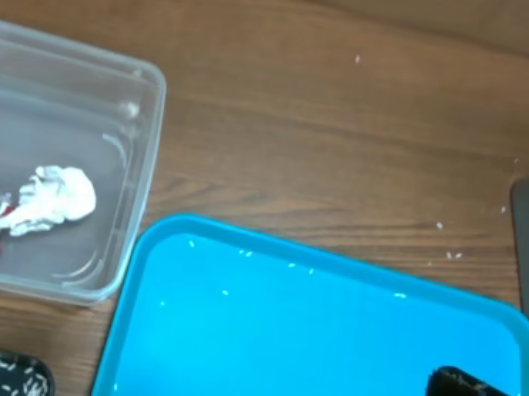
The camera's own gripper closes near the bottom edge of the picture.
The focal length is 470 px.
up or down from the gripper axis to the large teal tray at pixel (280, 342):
Down.
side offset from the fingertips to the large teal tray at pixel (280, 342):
6.7 centimetres to the right.
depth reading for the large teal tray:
41.8 centimetres.
